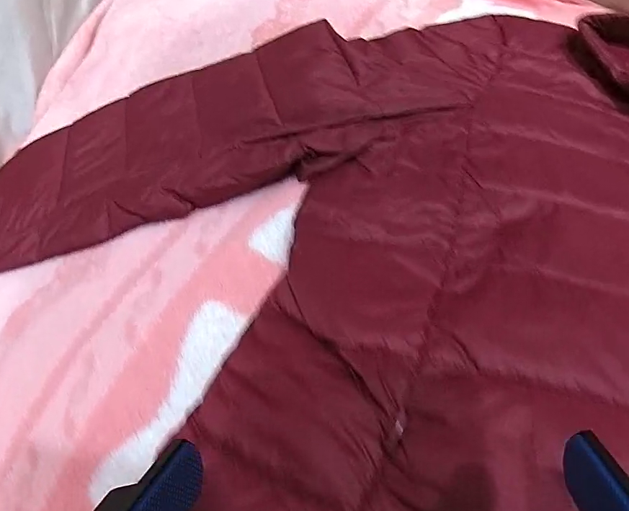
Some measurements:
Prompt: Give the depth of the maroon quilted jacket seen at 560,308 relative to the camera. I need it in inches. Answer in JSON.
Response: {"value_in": 6.9}

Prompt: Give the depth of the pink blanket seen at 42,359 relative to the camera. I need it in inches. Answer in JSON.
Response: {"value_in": 9.4}

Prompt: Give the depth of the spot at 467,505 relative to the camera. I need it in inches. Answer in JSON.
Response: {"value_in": 5.1}

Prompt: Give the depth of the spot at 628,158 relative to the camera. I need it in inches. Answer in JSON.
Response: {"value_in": 9.2}

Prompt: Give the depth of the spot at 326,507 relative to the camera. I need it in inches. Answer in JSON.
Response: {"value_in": 5.5}

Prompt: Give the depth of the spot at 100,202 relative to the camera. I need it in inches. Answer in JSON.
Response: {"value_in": 11.8}

